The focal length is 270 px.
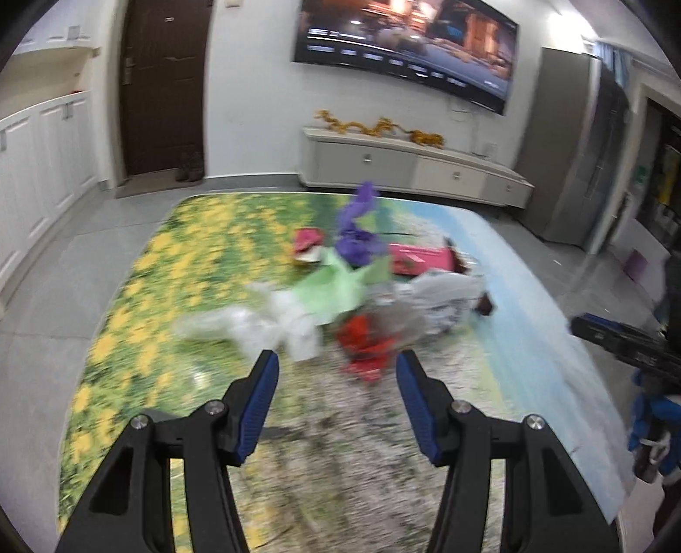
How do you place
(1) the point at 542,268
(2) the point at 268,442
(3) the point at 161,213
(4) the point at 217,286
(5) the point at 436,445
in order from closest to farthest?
(5) the point at 436,445, (2) the point at 268,442, (4) the point at 217,286, (3) the point at 161,213, (1) the point at 542,268

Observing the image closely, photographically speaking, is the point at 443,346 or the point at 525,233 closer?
the point at 443,346

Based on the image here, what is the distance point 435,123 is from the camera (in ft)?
5.076

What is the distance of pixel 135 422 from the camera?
0.183 feet

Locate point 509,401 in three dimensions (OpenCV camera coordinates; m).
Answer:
(0.150, 0.109, 0.183)

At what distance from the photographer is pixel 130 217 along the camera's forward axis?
1.216 meters

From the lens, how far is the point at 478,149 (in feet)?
5.680

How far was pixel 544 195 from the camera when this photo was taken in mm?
1626

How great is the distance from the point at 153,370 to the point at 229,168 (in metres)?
1.619

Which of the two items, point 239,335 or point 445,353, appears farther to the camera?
point 445,353

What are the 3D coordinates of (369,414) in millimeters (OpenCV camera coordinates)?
(21, 98, 171)

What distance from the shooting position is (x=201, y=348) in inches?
7.55

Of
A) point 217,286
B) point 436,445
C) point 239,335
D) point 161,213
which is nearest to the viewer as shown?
point 436,445

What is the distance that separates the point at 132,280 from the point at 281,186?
1529 mm

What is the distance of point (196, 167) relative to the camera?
5.332 ft

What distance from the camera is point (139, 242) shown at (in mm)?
1034

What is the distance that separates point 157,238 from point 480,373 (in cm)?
41.2

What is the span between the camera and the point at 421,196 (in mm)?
1767

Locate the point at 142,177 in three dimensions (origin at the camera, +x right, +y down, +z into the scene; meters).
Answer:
(-1.674, -0.855, 1.690)

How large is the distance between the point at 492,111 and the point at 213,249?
2119 mm

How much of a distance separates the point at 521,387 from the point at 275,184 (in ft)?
5.571

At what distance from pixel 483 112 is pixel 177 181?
7.645ft

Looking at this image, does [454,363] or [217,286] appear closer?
[454,363]
